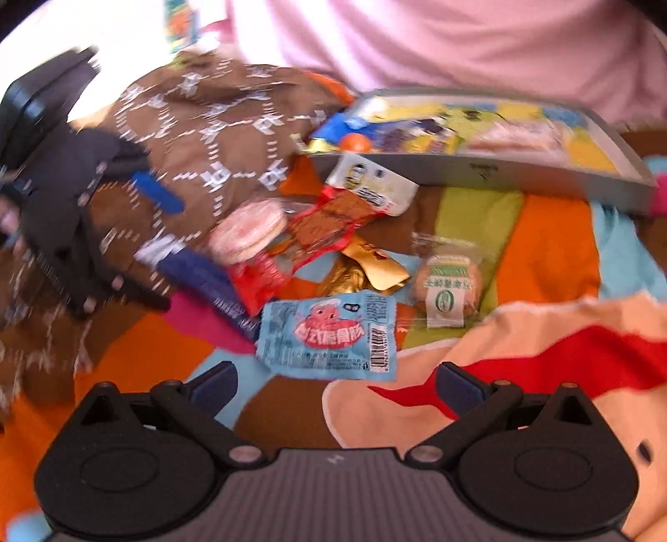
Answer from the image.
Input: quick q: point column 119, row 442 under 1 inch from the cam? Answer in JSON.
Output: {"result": false}
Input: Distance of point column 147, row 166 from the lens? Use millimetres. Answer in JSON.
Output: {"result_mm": 216}
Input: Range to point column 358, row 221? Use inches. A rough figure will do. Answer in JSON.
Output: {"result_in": 10}
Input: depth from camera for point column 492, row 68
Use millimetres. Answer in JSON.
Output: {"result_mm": 334}
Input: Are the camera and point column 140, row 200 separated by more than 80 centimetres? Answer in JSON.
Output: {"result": false}
